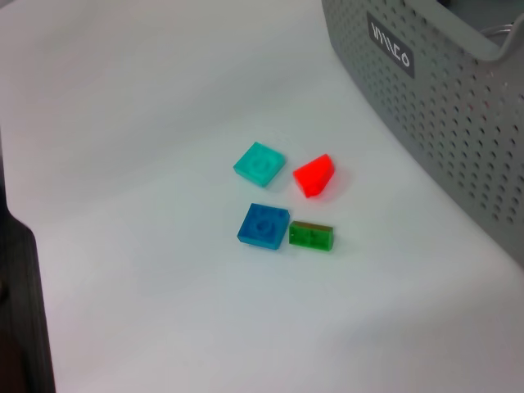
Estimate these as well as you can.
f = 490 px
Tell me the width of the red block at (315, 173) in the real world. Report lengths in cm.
For the red block at (315, 173), the width is 2.2cm.
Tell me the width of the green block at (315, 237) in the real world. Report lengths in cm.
For the green block at (315, 237), the width is 1.7cm.
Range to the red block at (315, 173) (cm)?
The range from the camera to the red block at (315, 173) is 38.7cm.
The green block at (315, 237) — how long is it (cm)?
From one end to the other, the green block at (315, 237) is roughly 3.3cm.
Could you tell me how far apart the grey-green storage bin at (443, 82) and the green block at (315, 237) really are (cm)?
The estimated distance from the green block at (315, 237) to the grey-green storage bin at (443, 82) is 13.9cm.
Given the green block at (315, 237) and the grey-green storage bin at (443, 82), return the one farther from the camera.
Of the green block at (315, 237) and the grey-green storage bin at (443, 82), the one sitting further away is the green block.
